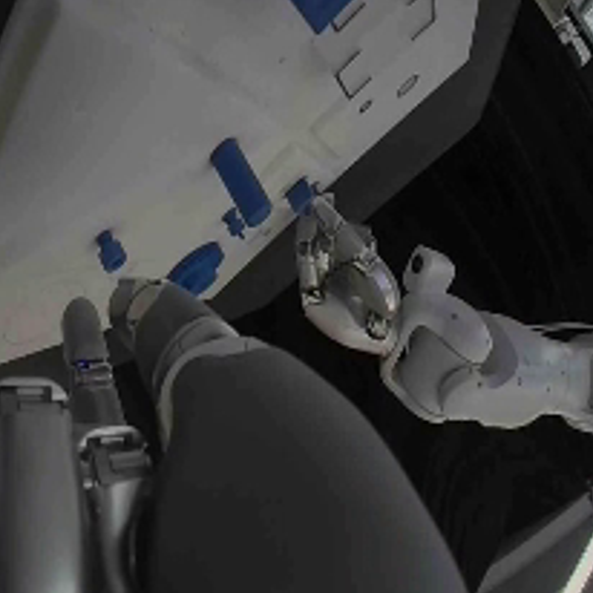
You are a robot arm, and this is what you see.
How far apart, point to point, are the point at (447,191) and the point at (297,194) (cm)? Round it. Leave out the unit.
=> 120
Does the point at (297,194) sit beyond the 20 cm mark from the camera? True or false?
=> True
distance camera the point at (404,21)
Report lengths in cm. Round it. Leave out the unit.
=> 20
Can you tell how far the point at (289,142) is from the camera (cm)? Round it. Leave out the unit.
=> 28
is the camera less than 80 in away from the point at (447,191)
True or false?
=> True
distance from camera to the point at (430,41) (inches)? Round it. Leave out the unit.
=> 11
